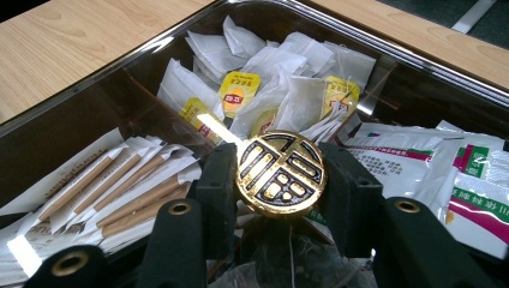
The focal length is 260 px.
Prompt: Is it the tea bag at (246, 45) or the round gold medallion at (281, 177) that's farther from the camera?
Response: The tea bag is the farther one.

